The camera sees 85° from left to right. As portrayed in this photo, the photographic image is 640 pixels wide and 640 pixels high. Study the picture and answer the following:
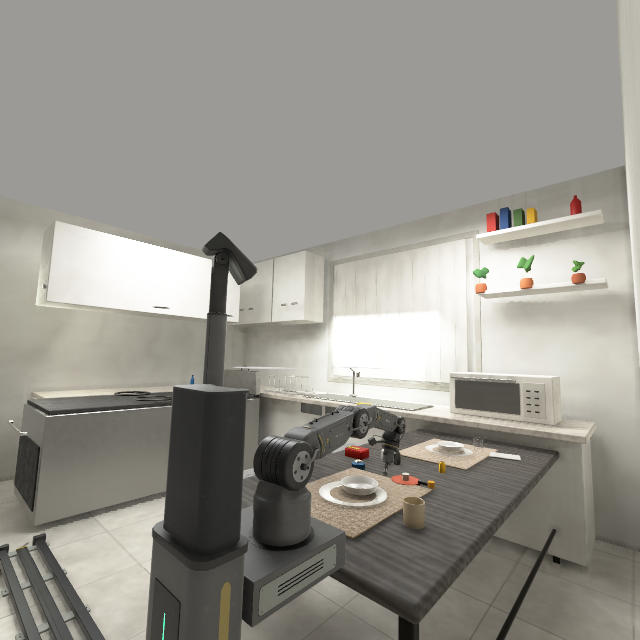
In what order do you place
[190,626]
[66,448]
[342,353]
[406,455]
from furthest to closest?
[342,353]
[66,448]
[406,455]
[190,626]

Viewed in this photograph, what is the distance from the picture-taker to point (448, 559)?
3.526ft

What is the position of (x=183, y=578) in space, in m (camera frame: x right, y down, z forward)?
(-0.241, 0.457, 0.620)

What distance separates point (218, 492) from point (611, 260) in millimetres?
3498

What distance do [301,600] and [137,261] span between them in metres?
3.351

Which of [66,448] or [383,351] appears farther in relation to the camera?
[383,351]

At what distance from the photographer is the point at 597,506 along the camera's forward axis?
278.1cm

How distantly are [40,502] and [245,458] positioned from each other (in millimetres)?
1896

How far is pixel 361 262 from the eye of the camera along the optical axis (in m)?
4.509

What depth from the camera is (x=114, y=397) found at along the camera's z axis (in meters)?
3.653

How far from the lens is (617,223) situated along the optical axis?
2871 millimetres

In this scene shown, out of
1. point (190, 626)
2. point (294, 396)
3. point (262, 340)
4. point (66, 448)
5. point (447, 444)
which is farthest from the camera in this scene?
point (262, 340)

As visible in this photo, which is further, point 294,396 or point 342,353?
point 342,353

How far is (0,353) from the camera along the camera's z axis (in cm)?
369.5

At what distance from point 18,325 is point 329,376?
3.595m

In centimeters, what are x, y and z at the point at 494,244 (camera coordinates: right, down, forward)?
(173.7, -75.2, 349.4)

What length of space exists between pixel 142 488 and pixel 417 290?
3386mm

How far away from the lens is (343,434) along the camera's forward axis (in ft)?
3.427

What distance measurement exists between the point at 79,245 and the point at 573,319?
4.522m

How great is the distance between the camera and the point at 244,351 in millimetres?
6004

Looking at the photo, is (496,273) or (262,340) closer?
(496,273)

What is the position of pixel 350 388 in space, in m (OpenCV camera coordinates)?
(0.390, 0.876, 4.490)

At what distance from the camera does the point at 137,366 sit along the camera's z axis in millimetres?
4703
